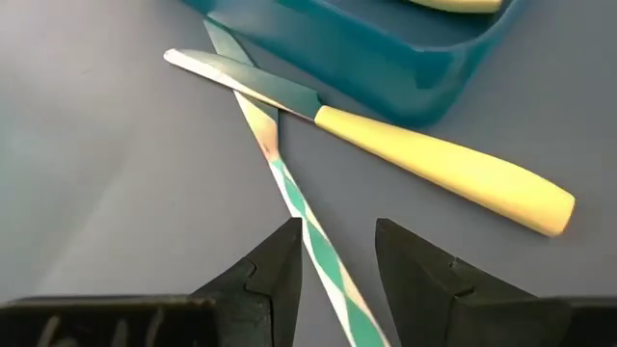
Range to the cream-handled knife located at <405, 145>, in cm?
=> 12.8
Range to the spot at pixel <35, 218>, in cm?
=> 17.6
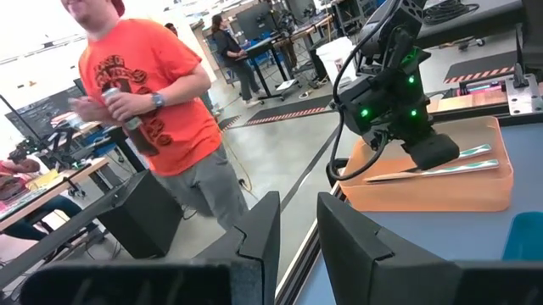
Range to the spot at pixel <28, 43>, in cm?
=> 385.6
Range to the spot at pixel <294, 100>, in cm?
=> 429.7
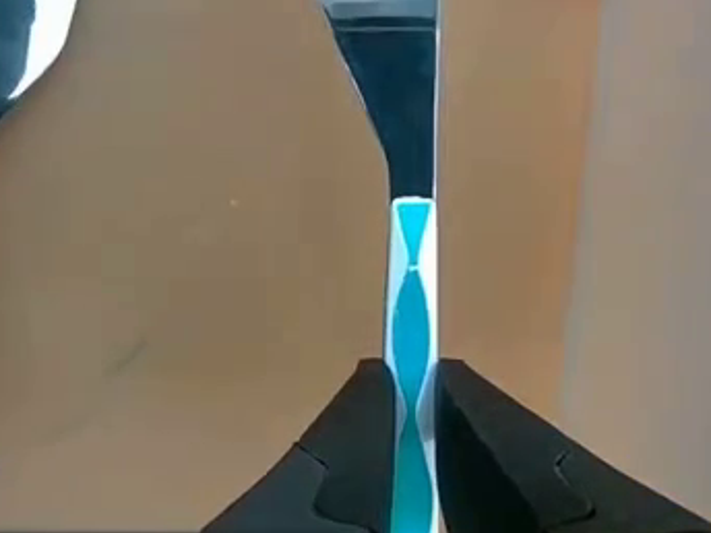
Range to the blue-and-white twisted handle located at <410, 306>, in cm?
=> 10.5
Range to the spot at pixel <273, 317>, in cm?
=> 14.3
